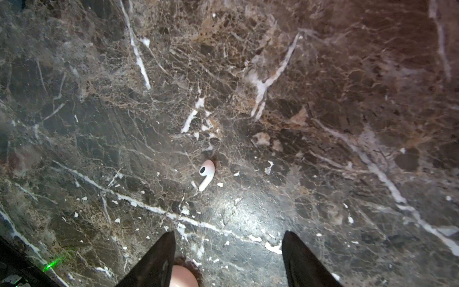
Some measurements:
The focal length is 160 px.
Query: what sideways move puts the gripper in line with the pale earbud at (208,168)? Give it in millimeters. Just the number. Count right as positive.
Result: -16
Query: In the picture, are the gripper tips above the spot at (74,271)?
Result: yes
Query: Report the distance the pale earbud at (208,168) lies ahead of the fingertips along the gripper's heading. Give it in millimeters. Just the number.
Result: 64
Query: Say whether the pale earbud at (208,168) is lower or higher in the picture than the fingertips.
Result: higher
